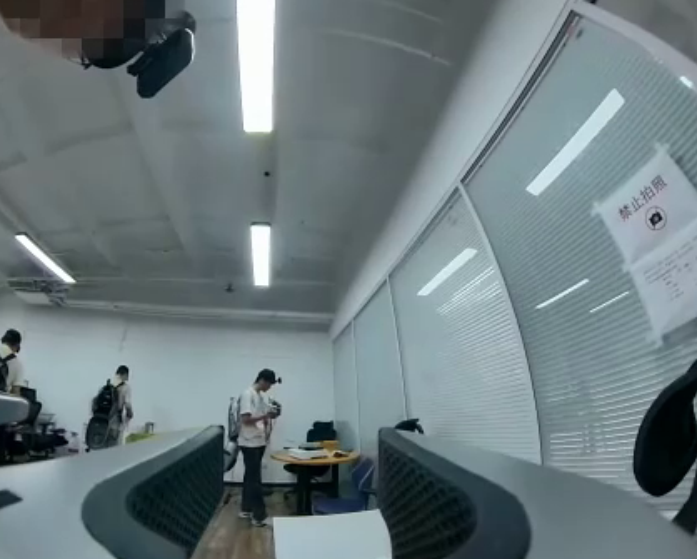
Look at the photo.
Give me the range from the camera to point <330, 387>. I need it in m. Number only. 3.895
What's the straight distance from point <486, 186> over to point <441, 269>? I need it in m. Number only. 0.572
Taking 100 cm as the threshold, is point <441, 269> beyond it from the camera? Yes
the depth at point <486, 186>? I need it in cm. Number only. 130.0
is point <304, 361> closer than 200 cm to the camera No
